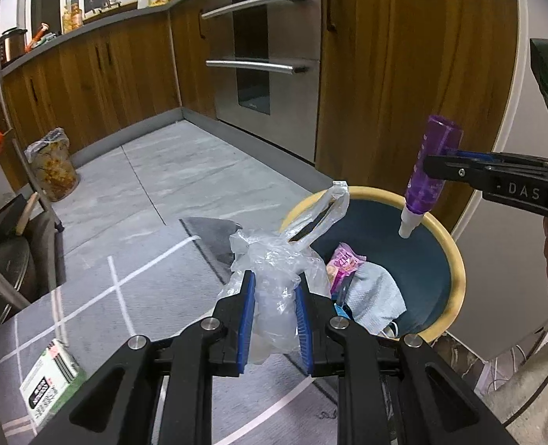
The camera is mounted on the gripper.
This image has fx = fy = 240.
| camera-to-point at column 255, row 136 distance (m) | 0.881 |
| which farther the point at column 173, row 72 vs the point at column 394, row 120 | point at column 173, row 72 |
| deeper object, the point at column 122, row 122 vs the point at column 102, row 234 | point at column 122, row 122 |
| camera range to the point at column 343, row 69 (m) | 0.455 |
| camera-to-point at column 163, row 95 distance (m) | 1.185 |
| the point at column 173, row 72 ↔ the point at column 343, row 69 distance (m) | 1.147 |
